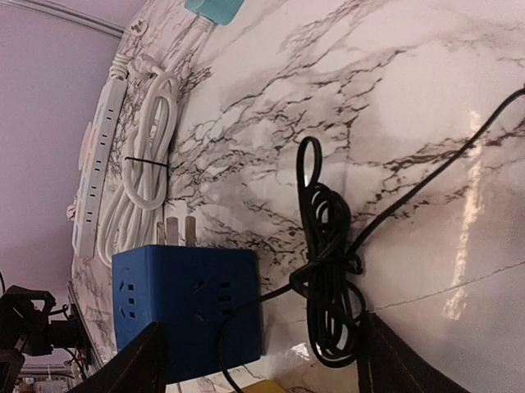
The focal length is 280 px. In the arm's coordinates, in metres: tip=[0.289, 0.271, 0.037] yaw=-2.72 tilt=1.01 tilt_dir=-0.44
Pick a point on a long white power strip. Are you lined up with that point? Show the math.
Long white power strip: pixel (99, 134)
Where the gripper would land if it went straight down: (303, 325)
Error right in the picture ≈ -0.353 m
Error up in the picture ≈ 0.217 m
Picture right, in the arm's axes = (cos(yaw), sin(yaw)) = (cos(-2.72), sin(-2.72)) = (-0.912, -0.409)
Picture up, in the arm's axes = (-sin(yaw), cos(yaw)) = (0.409, -0.912)
Move = error right × picture right + error up × picture up = -0.353 × (-0.912, -0.409) + 0.217 × (0.409, -0.912) = (0.411, -0.054) m
Goal = tip + move = (0.289, 0.271) + (0.411, -0.054) = (0.700, 0.217) m
Distance to move = √(0.411² + (-0.054)²) = 0.415 m
Lined up (within 0.02 m)? 0.415 ≥ 0.02, so no
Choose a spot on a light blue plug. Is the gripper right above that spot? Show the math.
Light blue plug: pixel (221, 11)
Where the gripper would land if it went straight down: (303, 325)
Error right in the picture ≈ -0.054 m
Error up in the picture ≈ 0.218 m
Picture right, in the arm's axes = (cos(yaw), sin(yaw)) = (cos(-2.72), sin(-2.72)) = (-0.912, -0.409)
Picture up, in the arm's axes = (-sin(yaw), cos(yaw)) = (0.409, -0.912)
Move = error right × picture right + error up × picture up = -0.054 × (-0.912, -0.409) + 0.218 × (0.409, -0.912) = (0.138, -0.177) m
Goal = tip + move = (0.289, 0.271) + (0.138, -0.177) = (0.427, 0.094) m
Distance to move = √(0.138² + (-0.177)²) = 0.224 m
Lined up (within 0.02 m)? 0.224 ≥ 0.02, so no
